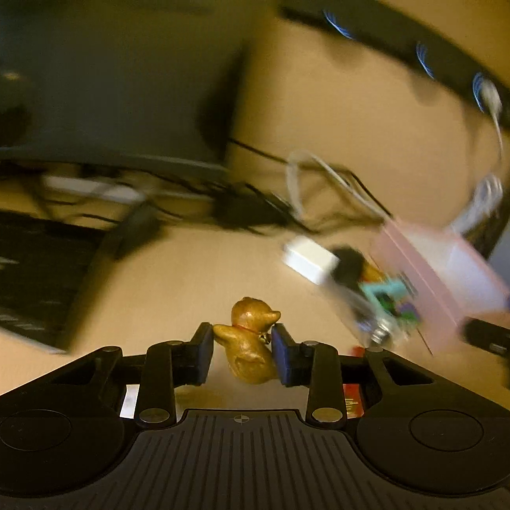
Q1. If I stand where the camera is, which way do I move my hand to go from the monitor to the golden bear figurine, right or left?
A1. right

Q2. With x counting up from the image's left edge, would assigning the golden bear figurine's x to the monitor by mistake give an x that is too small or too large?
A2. too large

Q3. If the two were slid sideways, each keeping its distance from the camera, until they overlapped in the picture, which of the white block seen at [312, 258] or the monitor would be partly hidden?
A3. the white block

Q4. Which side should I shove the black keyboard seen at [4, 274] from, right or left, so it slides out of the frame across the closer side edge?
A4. right

